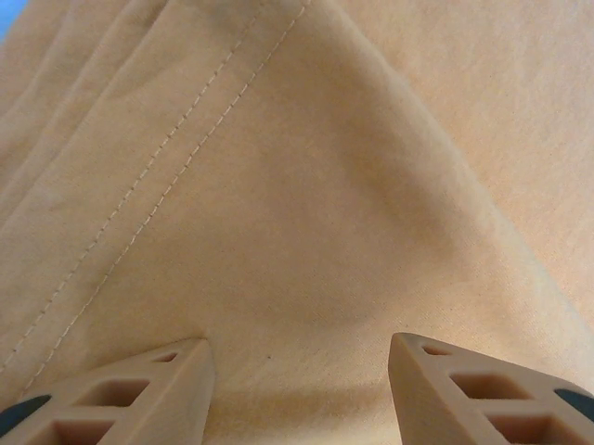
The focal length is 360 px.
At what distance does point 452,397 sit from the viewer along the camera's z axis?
0.204 ft

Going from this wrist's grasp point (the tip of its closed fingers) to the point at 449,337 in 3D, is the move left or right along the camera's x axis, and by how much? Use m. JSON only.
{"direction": "right", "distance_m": 0.048}

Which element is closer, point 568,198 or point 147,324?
point 147,324

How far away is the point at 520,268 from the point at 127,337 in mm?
114

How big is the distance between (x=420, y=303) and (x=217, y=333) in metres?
0.06

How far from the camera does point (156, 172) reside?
84mm

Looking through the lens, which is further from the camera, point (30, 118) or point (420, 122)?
point (420, 122)

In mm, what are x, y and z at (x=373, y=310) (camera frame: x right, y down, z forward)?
(23, 26, 103)

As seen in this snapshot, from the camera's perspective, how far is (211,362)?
0.312 feet

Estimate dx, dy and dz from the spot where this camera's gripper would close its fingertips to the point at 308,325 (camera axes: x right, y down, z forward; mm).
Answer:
(3, -6, 4)

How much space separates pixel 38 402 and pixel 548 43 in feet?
0.51

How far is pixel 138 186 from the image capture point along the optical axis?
8.3 centimetres

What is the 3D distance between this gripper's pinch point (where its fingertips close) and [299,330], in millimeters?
6

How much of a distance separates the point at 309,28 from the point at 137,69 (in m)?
0.04

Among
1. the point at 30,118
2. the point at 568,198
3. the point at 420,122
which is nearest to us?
the point at 30,118

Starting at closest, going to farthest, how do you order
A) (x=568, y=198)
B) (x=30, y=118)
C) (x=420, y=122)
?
(x=30, y=118), (x=420, y=122), (x=568, y=198)

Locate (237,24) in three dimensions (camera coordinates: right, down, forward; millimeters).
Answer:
(-13, -46, 84)

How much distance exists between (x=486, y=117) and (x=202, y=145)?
0.271 feet

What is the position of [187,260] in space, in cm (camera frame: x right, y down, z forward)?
(-2.6, 1.0, 8.8)

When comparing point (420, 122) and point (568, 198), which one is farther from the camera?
point (568, 198)

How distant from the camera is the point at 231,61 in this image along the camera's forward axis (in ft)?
0.28

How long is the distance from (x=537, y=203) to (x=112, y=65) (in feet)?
0.42

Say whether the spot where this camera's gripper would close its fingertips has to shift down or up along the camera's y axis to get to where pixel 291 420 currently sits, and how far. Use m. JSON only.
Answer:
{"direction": "down", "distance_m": 0.021}

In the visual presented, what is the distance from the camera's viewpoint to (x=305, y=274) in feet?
0.32

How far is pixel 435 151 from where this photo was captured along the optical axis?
0.10 m

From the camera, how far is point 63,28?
0.07 metres

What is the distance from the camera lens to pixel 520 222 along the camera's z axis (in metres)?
0.12
